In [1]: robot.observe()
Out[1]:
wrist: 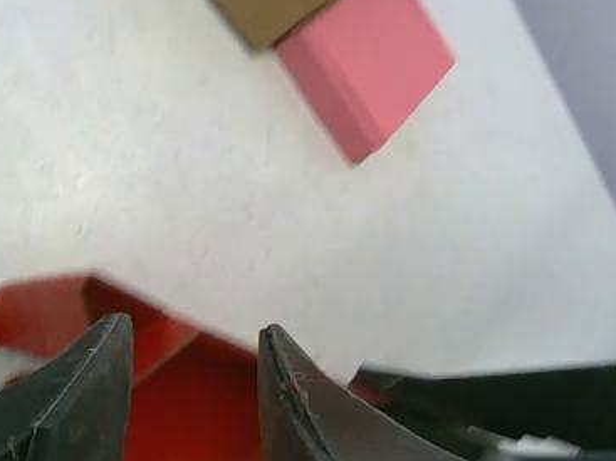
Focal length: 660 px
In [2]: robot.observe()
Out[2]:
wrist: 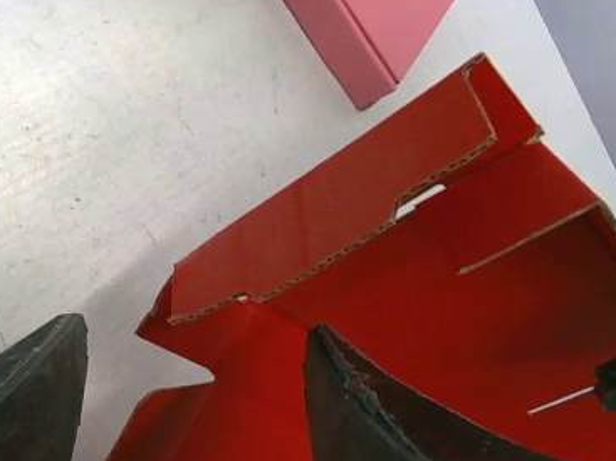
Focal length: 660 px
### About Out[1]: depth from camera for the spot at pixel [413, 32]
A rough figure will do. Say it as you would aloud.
Four hundred forty-one millimetres.

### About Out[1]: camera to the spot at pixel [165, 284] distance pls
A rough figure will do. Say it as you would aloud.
Two hundred eighty-six millimetres.

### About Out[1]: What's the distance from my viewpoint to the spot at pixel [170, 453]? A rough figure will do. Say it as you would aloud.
Two hundred sixty-three millimetres.

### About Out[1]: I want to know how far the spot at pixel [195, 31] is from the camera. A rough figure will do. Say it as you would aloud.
Three hundred forty-four millimetres.

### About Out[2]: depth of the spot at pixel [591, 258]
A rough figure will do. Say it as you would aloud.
One hundred sixty-two millimetres.

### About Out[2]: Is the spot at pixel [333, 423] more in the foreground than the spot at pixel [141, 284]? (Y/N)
Y.

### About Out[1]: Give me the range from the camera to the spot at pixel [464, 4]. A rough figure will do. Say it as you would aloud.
Five hundred sixty-seven millimetres.

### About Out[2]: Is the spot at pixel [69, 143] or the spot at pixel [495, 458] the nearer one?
The spot at pixel [495, 458].

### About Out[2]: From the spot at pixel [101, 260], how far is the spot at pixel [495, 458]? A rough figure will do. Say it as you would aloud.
One hundred seventy-two millimetres.

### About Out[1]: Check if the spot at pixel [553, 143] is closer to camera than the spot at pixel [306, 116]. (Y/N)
N.

